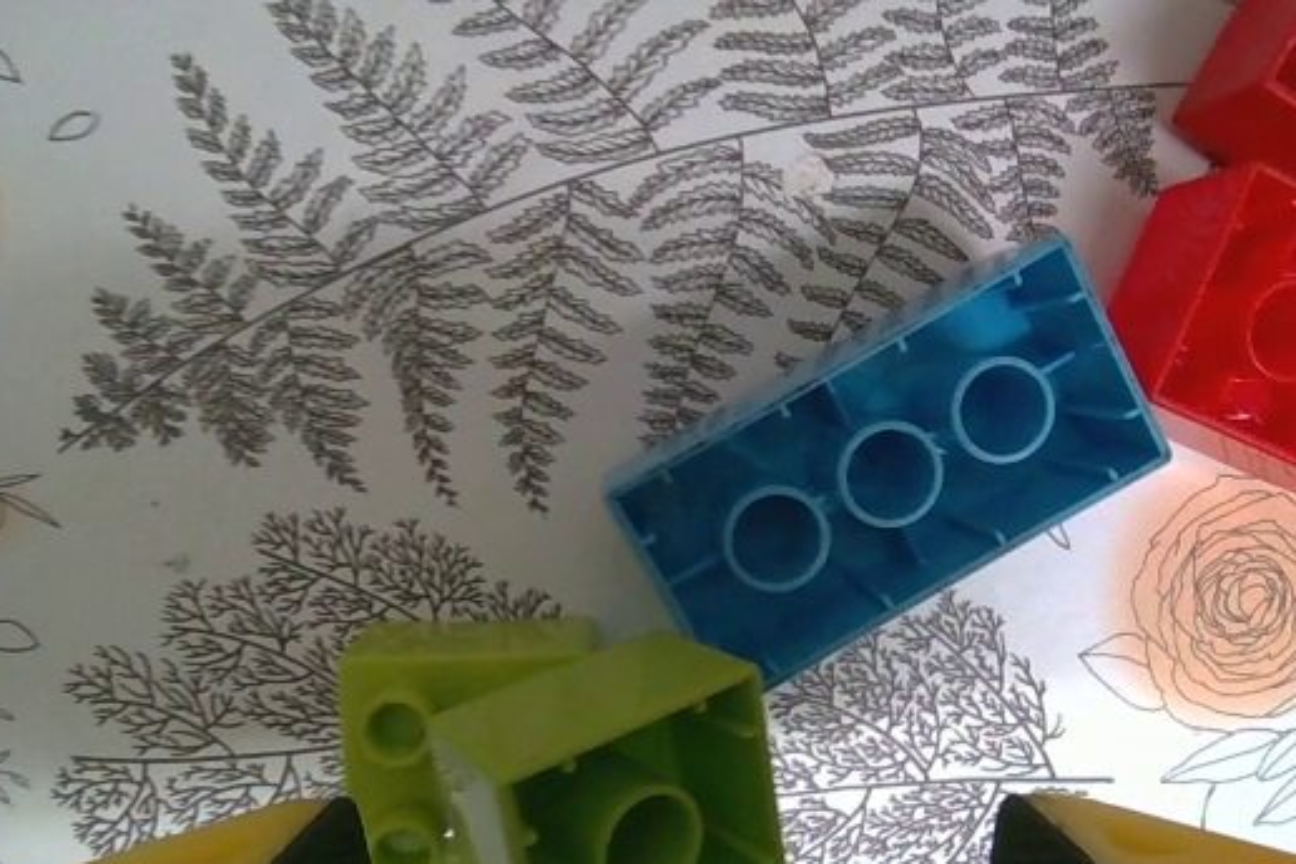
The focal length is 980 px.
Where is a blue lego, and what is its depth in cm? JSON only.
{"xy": [963, 425], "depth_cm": 12.6}
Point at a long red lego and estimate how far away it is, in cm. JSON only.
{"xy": [1282, 320], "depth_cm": 12.6}
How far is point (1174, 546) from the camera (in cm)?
14.6
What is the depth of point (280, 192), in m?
0.132
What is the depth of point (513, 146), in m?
0.133
